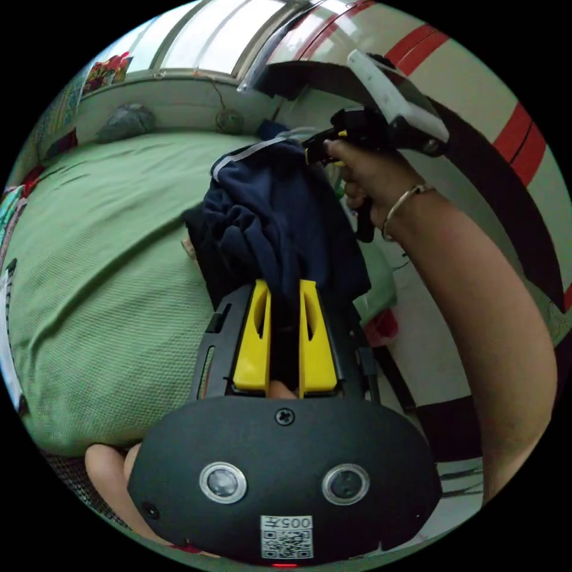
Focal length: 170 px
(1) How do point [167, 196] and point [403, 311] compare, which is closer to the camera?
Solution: point [167, 196]
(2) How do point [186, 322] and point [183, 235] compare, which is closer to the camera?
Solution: point [186, 322]
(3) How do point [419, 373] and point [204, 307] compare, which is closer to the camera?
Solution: point [204, 307]
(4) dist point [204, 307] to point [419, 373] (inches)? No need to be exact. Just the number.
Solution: 53
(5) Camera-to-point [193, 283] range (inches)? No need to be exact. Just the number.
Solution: 12
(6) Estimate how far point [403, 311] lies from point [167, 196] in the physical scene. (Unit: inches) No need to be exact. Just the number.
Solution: 50
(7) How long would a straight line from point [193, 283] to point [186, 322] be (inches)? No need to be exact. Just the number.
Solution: 3
